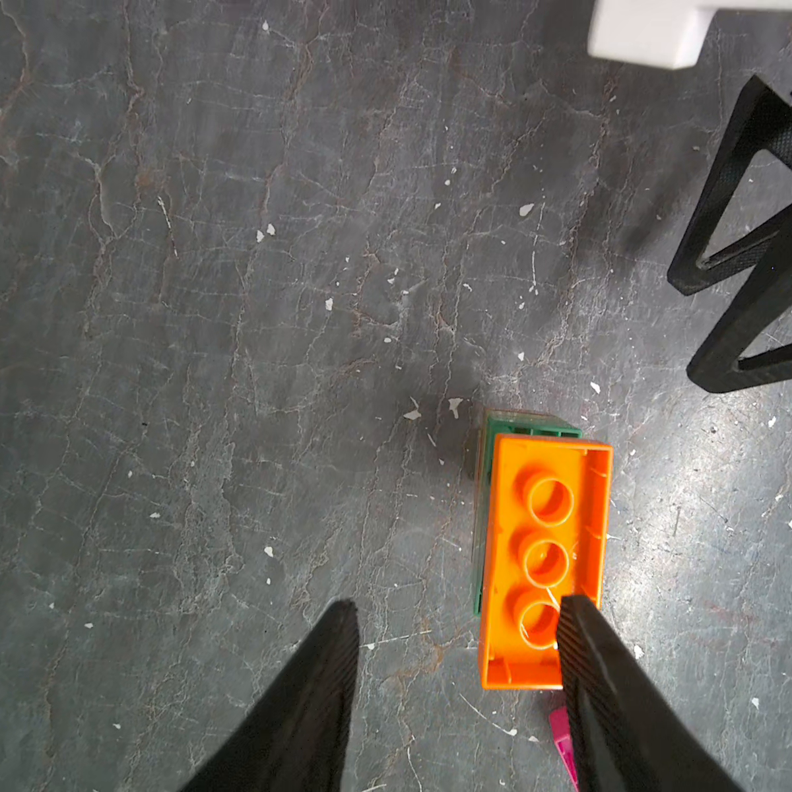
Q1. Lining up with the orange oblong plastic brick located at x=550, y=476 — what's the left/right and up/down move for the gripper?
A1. 0.025 m to the right, then 0.011 m up

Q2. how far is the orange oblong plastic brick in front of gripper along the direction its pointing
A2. 0.035 m

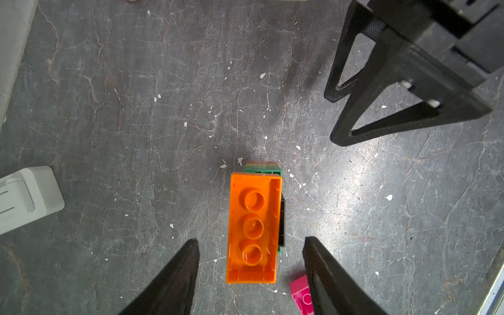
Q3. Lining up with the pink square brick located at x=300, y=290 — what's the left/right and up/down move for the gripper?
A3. 0.061 m to the right, then 0.160 m down

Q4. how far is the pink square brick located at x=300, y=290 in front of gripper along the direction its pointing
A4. 0.062 m

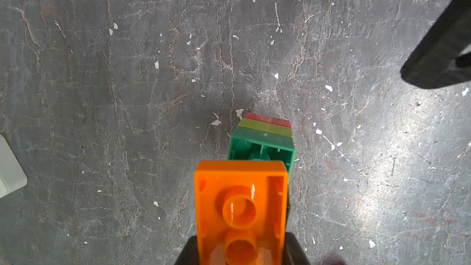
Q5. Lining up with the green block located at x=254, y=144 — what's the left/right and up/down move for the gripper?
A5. 0.006 m to the right, then 0.026 m up

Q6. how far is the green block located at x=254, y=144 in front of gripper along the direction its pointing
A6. 0.035 m

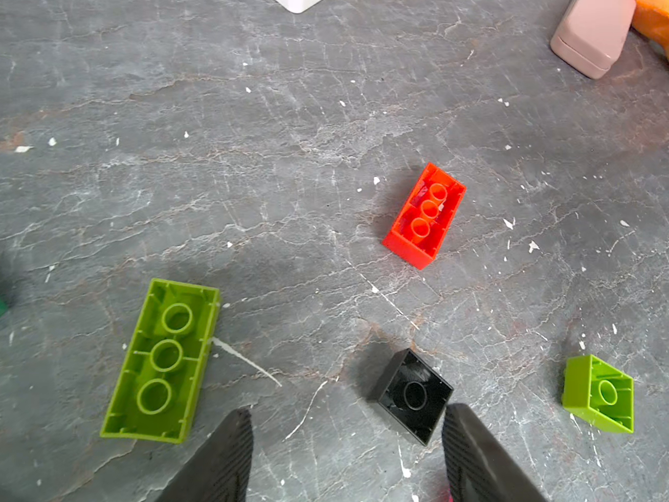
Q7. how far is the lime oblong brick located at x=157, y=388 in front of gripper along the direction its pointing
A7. 0.050 m

